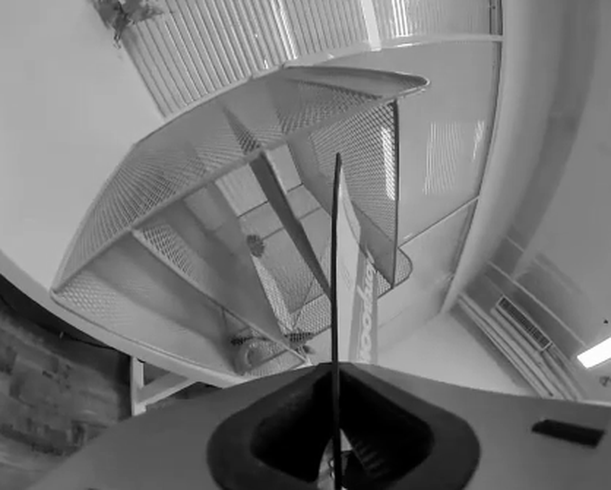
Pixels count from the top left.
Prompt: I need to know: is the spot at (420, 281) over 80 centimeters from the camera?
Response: Yes.

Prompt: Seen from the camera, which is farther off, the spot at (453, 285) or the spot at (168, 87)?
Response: spot at (453, 285)

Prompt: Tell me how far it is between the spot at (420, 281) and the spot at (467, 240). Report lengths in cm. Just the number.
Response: 58

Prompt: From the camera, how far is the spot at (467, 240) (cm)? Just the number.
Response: 168

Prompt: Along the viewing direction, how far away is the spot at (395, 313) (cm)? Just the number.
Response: 195

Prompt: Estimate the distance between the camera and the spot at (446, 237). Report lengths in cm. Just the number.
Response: 152

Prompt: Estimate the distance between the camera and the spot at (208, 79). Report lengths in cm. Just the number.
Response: 51

